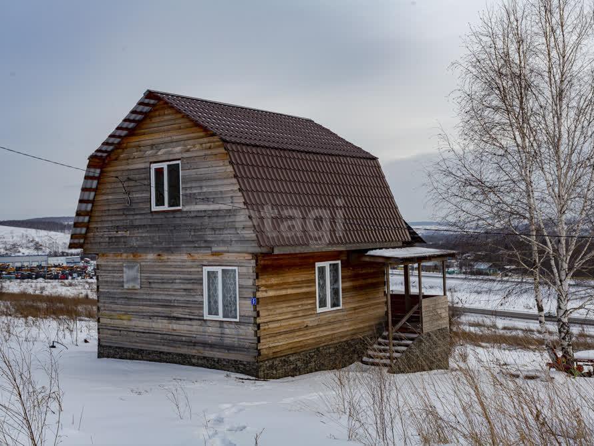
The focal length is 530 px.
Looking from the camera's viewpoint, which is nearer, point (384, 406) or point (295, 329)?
point (384, 406)

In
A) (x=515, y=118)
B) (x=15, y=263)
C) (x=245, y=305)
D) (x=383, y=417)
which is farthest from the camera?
(x=15, y=263)

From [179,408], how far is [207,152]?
21.4 ft

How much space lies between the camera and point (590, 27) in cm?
1443

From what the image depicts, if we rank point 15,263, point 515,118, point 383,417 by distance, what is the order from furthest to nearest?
point 15,263
point 515,118
point 383,417

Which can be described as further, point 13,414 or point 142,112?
point 142,112

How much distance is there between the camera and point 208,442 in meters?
5.32

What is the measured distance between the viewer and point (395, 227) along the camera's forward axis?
15.4m

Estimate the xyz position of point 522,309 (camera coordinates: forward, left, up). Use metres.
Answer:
(33.71, -14.42, -5.55)

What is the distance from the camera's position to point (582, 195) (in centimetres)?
1457

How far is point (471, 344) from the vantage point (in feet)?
23.7

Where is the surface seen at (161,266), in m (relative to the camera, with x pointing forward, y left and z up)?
(13.22, 3.43, -1.10)

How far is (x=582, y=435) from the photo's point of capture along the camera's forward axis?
4025 mm

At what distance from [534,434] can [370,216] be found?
33.2ft

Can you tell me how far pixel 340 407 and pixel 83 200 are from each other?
10.2 meters

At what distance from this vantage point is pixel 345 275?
1413 cm

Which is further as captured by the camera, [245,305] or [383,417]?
[245,305]

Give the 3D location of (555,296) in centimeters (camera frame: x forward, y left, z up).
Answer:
(2040, -998, -284)

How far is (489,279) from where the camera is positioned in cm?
1558

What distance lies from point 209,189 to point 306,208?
91.8 inches

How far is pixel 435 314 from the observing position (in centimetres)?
1541

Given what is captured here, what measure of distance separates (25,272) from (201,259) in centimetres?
4608

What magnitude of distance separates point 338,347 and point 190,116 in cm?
686
